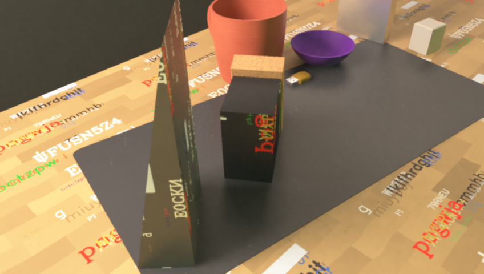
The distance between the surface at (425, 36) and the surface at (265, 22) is 24 centimetres.
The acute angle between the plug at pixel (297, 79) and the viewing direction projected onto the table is 54 degrees.
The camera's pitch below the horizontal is 38 degrees.
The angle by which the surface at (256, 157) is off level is 90 degrees.
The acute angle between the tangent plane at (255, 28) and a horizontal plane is 90 degrees.
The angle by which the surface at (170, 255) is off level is 90 degrees.
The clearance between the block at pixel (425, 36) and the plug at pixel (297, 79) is 17 centimetres.
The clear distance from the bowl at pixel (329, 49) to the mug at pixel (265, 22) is 2 centimetres.
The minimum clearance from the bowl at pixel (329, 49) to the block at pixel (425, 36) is 9 centimetres.
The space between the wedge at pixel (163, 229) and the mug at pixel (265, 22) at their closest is 17 centimetres.
